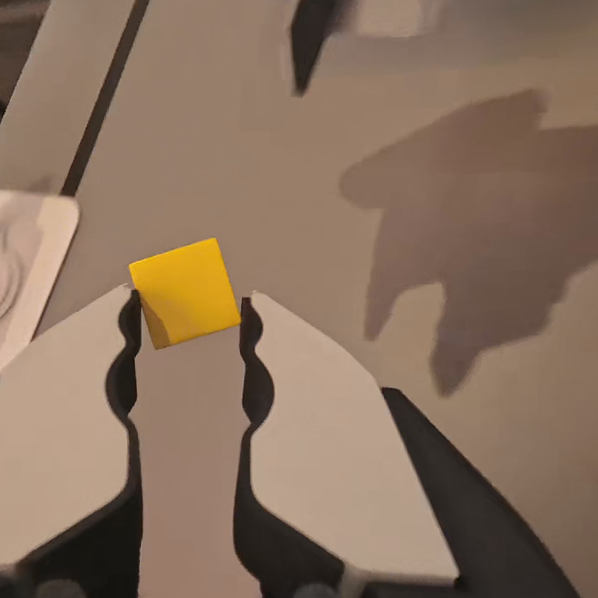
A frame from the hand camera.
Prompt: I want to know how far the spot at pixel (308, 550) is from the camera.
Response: I'd say 65 millimeters.

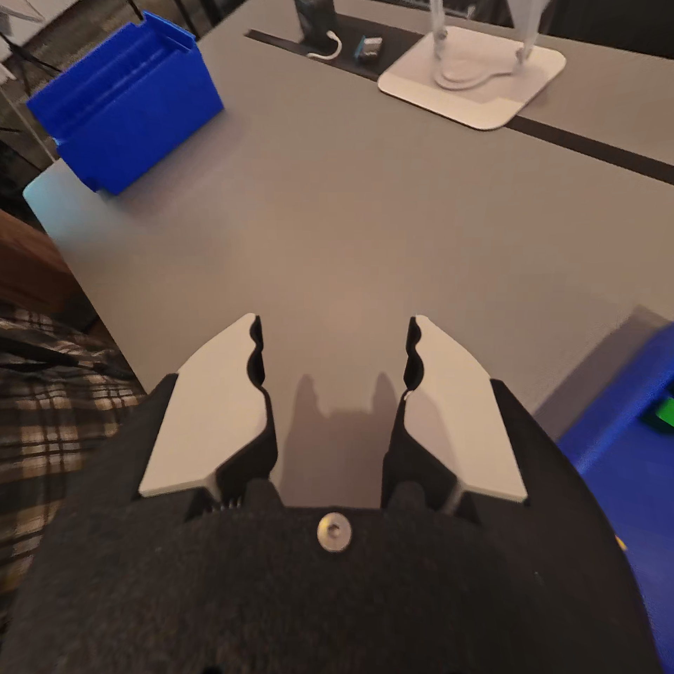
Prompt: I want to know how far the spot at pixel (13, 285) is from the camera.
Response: I'd say 706 millimeters.

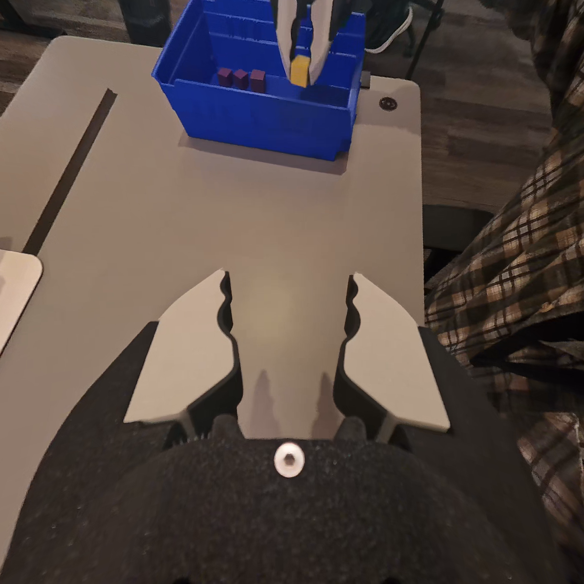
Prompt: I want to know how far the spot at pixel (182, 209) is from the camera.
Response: I'd say 394 millimeters.

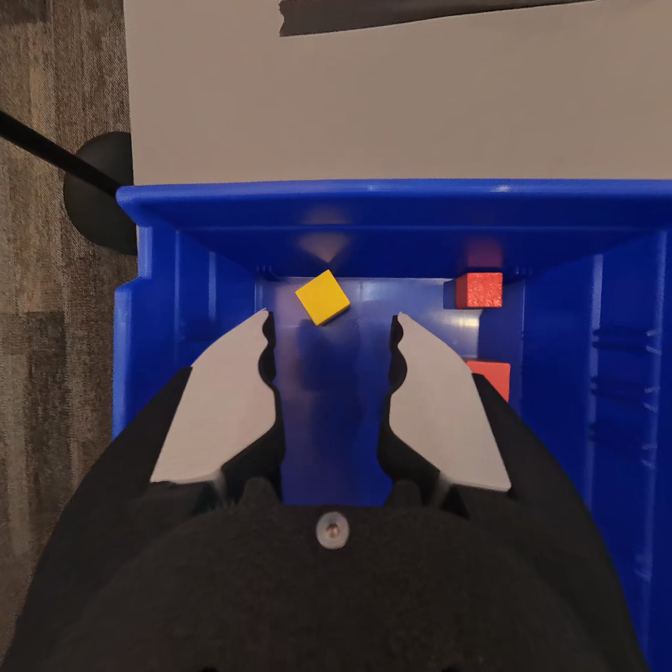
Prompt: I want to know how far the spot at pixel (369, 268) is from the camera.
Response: I'd say 174 millimeters.

